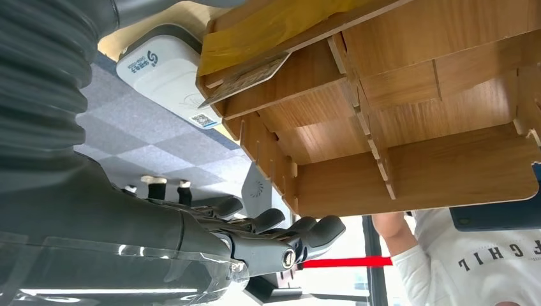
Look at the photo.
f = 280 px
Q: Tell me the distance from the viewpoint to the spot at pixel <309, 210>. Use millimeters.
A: about 279 mm
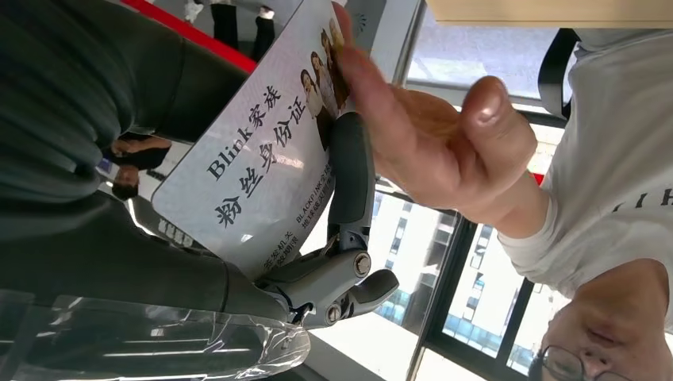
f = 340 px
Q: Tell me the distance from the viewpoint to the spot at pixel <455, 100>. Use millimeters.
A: about 3131 mm
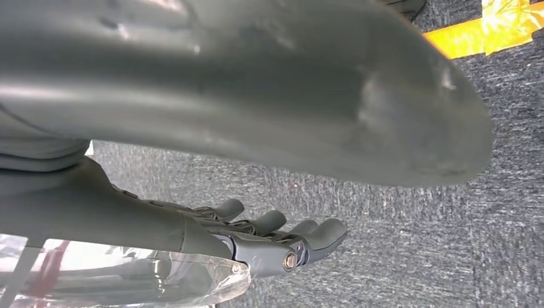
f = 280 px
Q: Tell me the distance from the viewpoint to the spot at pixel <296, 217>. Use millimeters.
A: about 803 mm
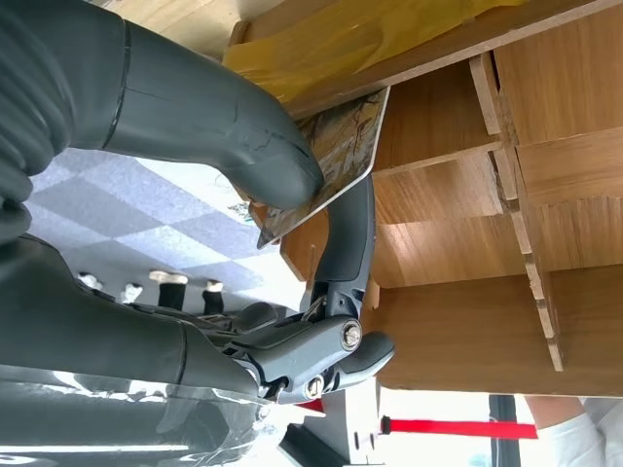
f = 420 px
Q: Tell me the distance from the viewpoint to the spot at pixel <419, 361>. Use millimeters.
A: about 240 mm
